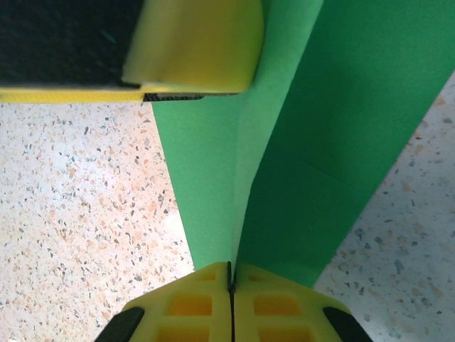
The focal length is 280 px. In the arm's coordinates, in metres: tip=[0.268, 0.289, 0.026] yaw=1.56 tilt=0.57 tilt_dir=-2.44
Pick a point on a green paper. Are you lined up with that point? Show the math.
Green paper: pixel (377, 60)
Going straight down, the gripper lands at: (246, 263)
Error right in the picture ~ 0.044 m
Error up in the picture ~ 0.068 m
Picture right, in the arm's axes = (cos(yaw), sin(yaw)) = (cos(1.56), sin(1.56)) = (0.011, 1.000)
Picture up, in the arm's axes = (-sin(yaw), cos(yaw)) = (-1.000, 0.011)
Move = error right * picture right + error up * picture up = 0.044 * (0.011, 1.000) + 0.068 * (-1.000, 0.011) = (-0.068, 0.045) m
Target = tip + move = (0.268, 0.289) + (-0.068, 0.045) = (0.200, 0.334) m
Length of the move = sqrt((-0.068)**2 + 0.045**2) = 0.082 m
Lined up (within 0.02 m)? 0.082 >= 0.02, so no
